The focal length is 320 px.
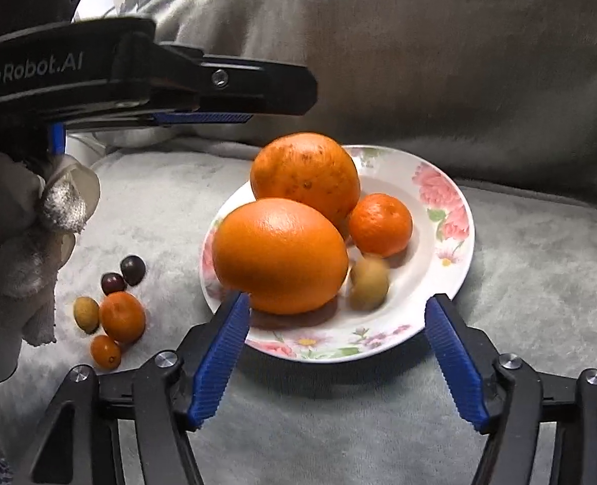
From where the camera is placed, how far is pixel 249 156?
1.127 ft

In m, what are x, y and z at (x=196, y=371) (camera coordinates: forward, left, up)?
(0.076, 0.027, -0.034)

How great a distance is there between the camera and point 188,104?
0.266ft

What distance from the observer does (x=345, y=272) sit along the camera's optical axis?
0.563 feet

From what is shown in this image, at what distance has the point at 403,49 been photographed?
185mm

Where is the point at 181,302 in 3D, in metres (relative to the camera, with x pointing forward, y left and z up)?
(0.227, 0.089, -0.047)

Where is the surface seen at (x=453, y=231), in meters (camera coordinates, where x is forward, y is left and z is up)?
(0.177, -0.094, 0.005)

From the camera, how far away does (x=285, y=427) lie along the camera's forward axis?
0.15 meters

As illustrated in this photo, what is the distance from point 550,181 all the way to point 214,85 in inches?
10.05

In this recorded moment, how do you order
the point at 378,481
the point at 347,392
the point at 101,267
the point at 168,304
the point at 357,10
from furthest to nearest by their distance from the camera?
the point at 101,267
the point at 168,304
the point at 357,10
the point at 347,392
the point at 378,481

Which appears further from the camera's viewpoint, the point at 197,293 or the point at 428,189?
the point at 197,293

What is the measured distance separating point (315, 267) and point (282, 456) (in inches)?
4.04

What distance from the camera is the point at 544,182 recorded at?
198mm

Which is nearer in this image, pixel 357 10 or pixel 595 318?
pixel 595 318

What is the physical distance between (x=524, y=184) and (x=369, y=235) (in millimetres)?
152

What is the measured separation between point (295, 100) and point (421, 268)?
125mm

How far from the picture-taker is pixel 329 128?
0.917ft

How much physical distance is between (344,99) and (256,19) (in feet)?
0.36

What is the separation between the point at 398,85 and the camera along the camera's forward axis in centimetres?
21.1

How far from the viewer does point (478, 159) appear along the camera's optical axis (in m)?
0.22

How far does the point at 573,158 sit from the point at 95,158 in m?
0.67

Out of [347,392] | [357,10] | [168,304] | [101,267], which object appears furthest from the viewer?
[101,267]

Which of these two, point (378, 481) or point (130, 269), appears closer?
point (378, 481)
